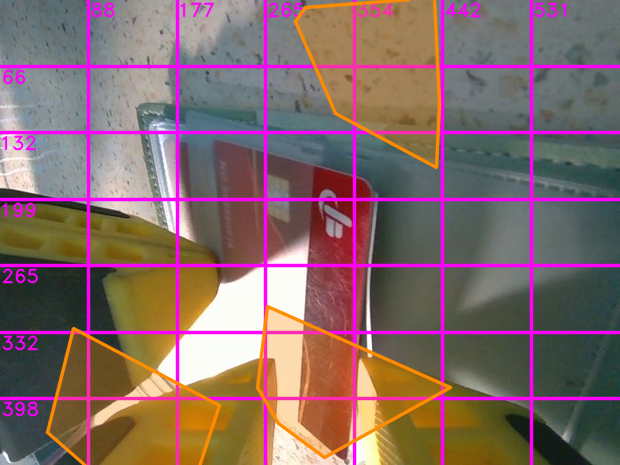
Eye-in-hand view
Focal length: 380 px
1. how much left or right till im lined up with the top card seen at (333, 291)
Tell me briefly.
0.4 cm right, roughly.
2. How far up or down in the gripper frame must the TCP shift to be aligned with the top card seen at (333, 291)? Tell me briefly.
1.9 cm up.
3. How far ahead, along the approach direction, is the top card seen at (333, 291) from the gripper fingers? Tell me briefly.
About 1.0 cm.
